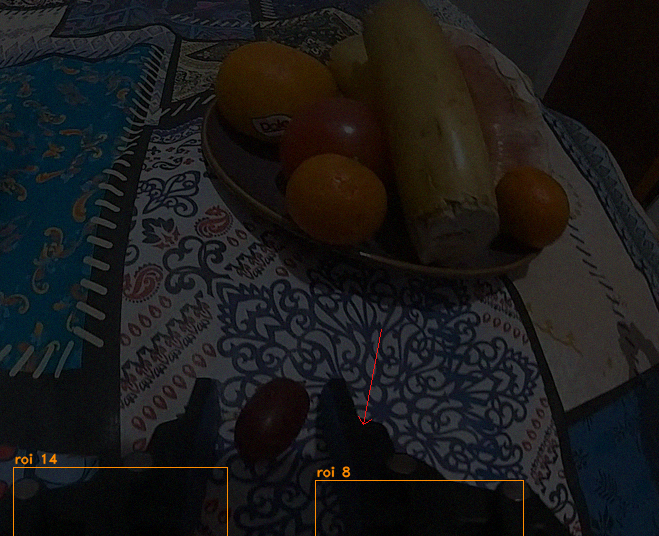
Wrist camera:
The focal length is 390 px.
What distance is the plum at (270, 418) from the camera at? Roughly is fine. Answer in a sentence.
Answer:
The depth at the plum at (270, 418) is 4 in.
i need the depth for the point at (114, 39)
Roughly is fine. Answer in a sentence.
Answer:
From the lens, the point at (114, 39) is about 10 in away.
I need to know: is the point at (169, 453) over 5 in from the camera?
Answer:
No
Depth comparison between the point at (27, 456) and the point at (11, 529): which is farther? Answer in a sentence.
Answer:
Between the point at (11, 529) and the point at (27, 456), the one that lies farther from the camera is the point at (27, 456).
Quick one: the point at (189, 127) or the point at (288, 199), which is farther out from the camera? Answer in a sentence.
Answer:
Of the point at (288, 199) and the point at (189, 127), the more remote from the camera is the point at (189, 127).
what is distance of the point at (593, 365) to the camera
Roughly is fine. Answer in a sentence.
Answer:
Relative to the camera, the point at (593, 365) sits at a depth of 6 in.
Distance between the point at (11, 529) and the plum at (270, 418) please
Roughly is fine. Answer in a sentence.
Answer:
Going straight from the point at (11, 529) to the plum at (270, 418) covers 3 in.
